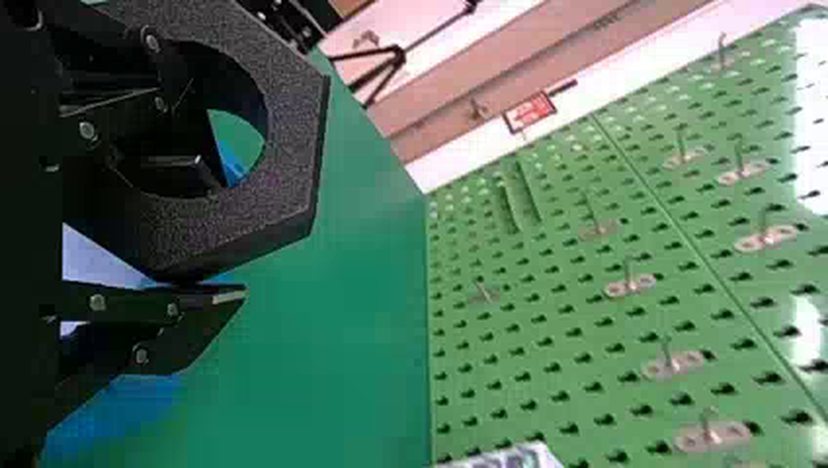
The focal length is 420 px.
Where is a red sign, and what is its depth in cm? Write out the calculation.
Pixel: (530, 112)
Edge pixels: (506, 125), (552, 99)
Apparent size = sqrt((552 - 506)^2 + (125 - 99)^2) = 53 px
Actual size ≈ 17.4 cm
Distance from the camera = focal length * actual size / apparent size = 420 * 17.4 / 53 = 137.9 cm
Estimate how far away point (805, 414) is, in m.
0.471
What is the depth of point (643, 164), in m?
0.863
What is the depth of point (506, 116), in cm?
153.7
